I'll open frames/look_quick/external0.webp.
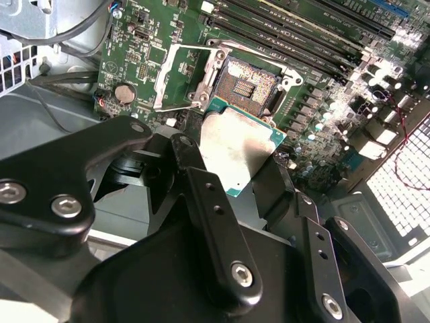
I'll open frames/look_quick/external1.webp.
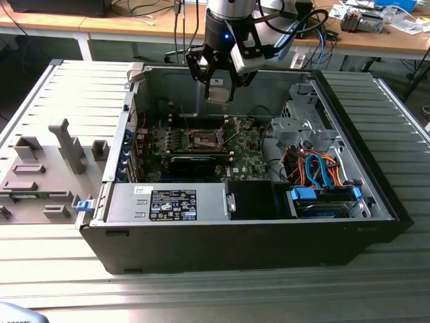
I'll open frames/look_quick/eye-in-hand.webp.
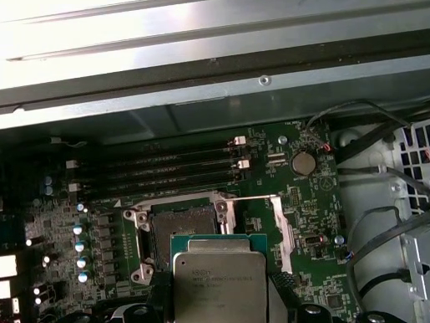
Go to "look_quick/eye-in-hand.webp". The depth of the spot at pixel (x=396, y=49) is 6.1 in.
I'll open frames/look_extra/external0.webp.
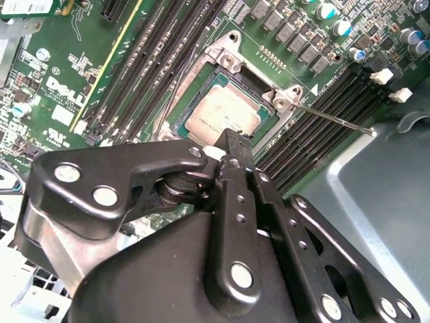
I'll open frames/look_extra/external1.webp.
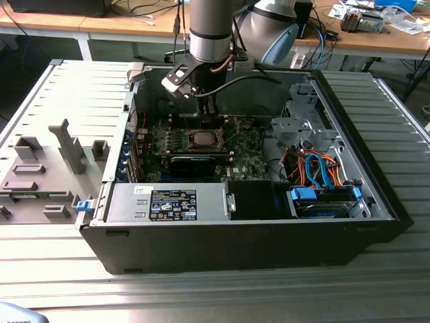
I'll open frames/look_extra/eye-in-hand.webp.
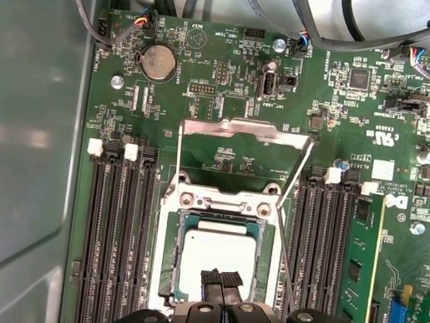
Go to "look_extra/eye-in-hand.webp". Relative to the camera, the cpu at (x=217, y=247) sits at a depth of 7.6 in.
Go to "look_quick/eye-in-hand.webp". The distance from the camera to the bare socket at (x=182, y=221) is 11.5 in.
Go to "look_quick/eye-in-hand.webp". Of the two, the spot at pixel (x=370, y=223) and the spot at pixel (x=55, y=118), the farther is the spot at pixel (x=370, y=223).
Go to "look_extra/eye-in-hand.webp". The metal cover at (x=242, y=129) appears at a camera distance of 7.9 in.
